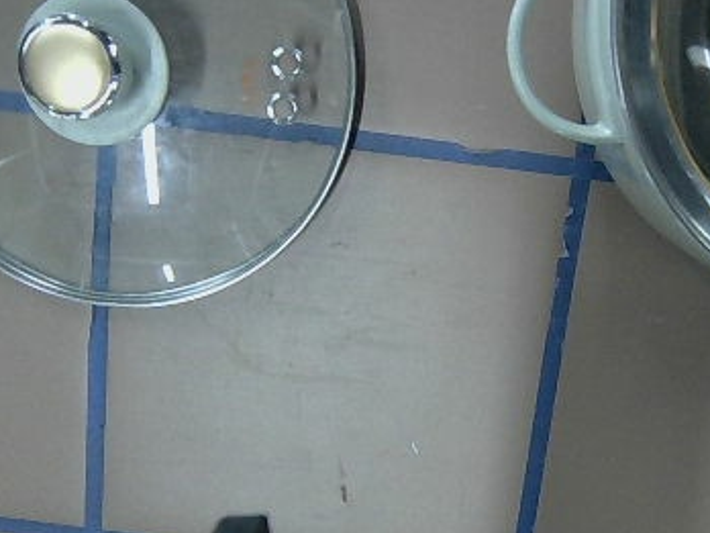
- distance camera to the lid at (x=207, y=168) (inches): 19.6
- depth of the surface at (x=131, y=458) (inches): 21.2
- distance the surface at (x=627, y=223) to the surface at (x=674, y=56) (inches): 3.9
